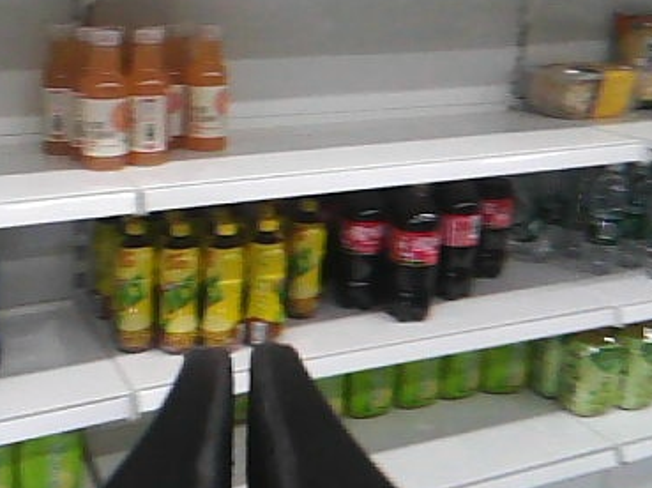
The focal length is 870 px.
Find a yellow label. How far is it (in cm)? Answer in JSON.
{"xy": [269, 260], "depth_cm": 132.3}
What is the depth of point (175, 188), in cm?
117.6
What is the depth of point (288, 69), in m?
1.503
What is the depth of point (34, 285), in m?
1.437
